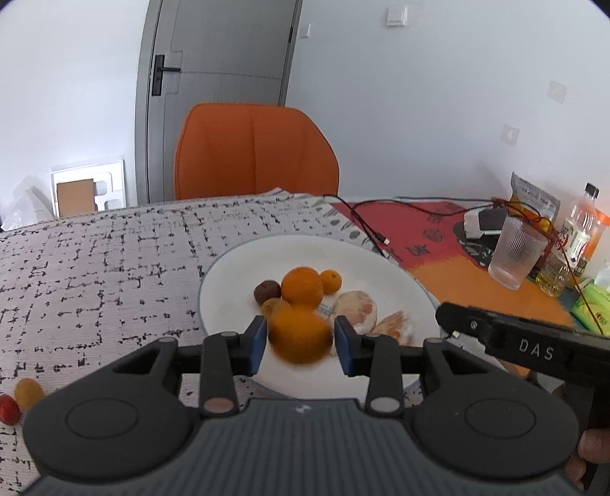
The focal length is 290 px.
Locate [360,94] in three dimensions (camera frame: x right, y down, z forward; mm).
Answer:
(238, -671, 1034)

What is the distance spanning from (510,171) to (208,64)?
148.5 cm

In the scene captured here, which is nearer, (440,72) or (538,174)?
(538,174)

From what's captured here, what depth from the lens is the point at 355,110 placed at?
3.548 ft

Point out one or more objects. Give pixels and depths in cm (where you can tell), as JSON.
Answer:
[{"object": "white plate", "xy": [236, 263], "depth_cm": 26.2}, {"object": "bottle", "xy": [581, 225]}, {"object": "orange", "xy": [301, 336], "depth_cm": 13.4}, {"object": "red tomato", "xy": [8, 409]}]

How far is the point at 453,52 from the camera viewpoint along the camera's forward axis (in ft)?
2.057

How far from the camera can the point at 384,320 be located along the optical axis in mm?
244

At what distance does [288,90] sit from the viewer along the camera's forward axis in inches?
59.45

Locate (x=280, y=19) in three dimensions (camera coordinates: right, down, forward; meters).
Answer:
(-0.132, -1.386, 1.238)

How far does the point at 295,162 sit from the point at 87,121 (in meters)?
1.235

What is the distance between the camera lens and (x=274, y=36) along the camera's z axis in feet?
4.254

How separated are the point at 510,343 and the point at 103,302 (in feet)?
1.023

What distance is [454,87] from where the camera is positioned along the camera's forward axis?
670 mm

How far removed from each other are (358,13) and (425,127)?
0.672m

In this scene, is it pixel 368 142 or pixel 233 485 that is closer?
pixel 233 485

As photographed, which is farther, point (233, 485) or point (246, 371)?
point (246, 371)

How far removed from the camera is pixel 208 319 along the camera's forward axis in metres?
0.193

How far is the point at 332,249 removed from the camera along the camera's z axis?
312 mm
